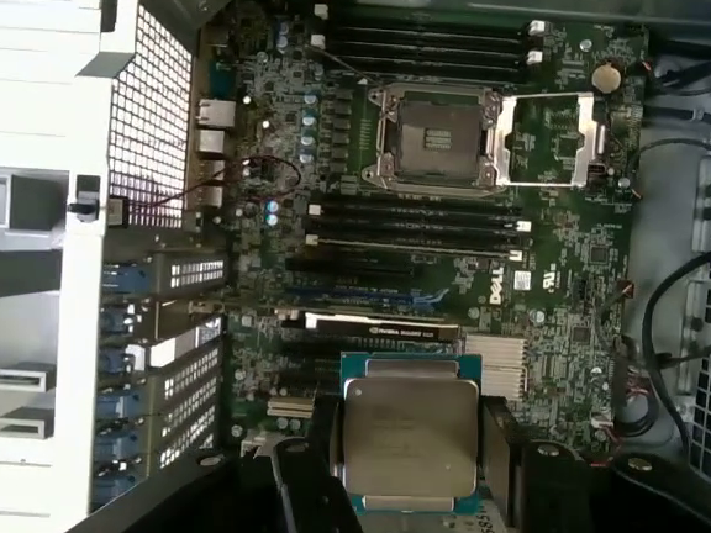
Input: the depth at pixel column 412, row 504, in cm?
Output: 15.6
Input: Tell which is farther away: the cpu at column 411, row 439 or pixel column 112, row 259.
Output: pixel column 112, row 259
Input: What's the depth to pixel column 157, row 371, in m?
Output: 0.254
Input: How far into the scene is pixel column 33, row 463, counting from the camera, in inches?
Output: 15.6
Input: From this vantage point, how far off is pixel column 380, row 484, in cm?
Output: 15.6
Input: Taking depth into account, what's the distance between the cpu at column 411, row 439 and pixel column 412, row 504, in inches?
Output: 0.8
